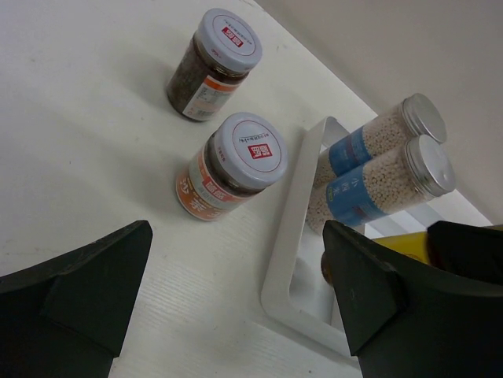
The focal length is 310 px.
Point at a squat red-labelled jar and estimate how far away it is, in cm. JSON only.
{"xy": [244, 157], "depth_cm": 22.2}
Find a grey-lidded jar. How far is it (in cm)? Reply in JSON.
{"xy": [224, 50], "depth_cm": 25.5}
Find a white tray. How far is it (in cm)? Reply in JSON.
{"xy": [310, 305], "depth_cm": 32.2}
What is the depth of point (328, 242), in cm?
14.2
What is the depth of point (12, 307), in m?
0.064
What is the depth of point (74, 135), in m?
0.255
